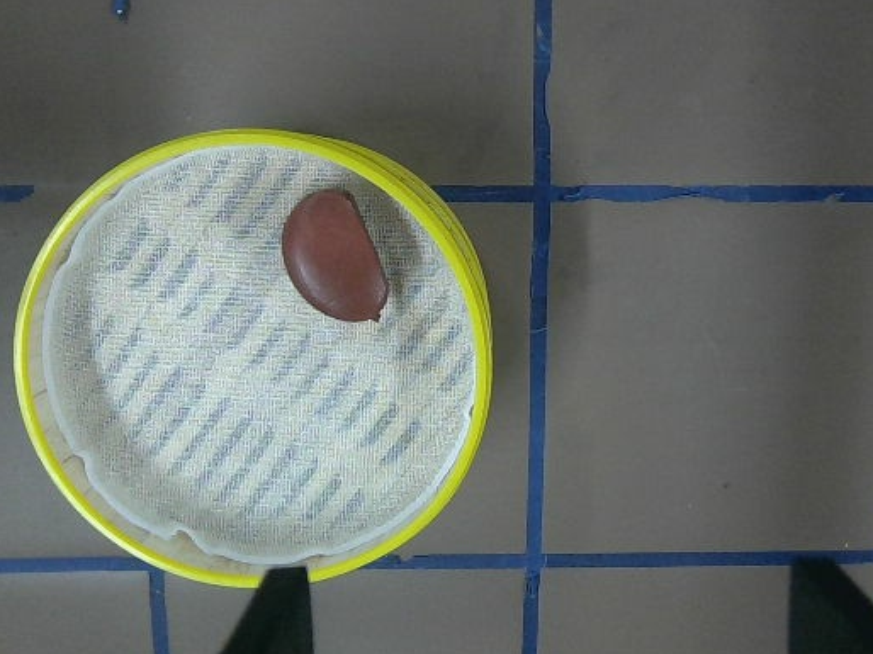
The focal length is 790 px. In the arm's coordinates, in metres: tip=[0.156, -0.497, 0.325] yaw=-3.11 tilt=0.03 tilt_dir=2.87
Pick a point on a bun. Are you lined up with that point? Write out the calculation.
Bun: at (335, 257)
Spot straight below the gripper: (492, 331)
Offset right in the picture ≈ -0.074 m
Offset up in the picture ≈ 0.055 m
Picture right, in the arm's axes = (cos(yaw), sin(yaw)) = (cos(-3.11), sin(-3.11)) = (-1.000, -0.032)
Picture up, in the arm's axes = (-sin(yaw), cos(yaw)) = (0.032, -1.000)
Move = offset right × picture right + offset up × picture up = -0.074 × (-1.000, -0.032) + 0.055 × (0.032, -1.000) = (0.076, -0.053) m
Target = tip + move = (0.156, -0.497) + (0.076, -0.053) = (0.232, -0.550) m
Distance to move = √(0.076² + (-0.053)²) = 0.093 m
Lined up (within 0.02 m)? 0.093 ≥ 0.02, so no
